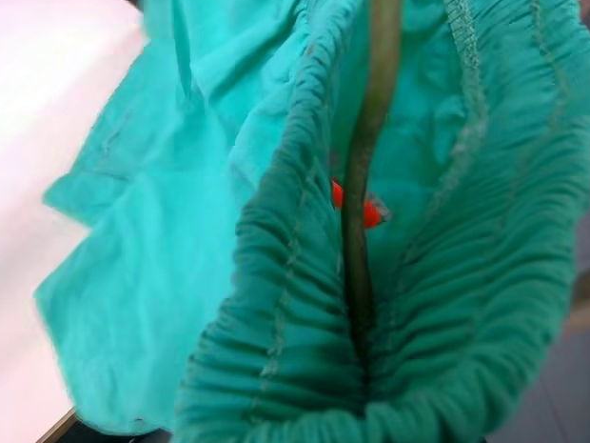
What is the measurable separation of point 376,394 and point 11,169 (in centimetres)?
35.2

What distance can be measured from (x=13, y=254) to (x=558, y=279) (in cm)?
33.6

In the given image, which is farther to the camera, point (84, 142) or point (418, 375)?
point (84, 142)

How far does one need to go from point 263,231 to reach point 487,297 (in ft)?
0.16

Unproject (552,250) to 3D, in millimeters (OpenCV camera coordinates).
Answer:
(51, 6, 74)

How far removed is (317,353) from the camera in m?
0.07

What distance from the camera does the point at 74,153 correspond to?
0.32 m

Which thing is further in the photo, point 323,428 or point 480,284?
point 480,284

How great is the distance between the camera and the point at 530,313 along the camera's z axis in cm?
6.8

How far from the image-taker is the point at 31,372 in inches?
9.85

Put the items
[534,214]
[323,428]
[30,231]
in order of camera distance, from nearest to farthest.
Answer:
[323,428], [534,214], [30,231]

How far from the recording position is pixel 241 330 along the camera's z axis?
7.2 cm

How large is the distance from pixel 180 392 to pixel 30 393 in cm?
24.9

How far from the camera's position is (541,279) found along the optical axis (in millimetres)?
72

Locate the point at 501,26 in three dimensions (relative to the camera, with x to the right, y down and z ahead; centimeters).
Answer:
(5.8, -5.5, 10.6)

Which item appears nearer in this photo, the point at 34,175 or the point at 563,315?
the point at 563,315

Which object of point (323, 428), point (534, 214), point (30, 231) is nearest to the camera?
point (323, 428)

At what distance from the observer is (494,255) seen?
90mm

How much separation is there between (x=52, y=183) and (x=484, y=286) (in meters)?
0.32

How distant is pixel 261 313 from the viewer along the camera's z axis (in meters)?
0.07

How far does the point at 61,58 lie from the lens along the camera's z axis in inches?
14.10

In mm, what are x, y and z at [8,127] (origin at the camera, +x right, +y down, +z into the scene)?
(-253, -83, 325)

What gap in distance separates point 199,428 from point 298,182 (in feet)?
0.16
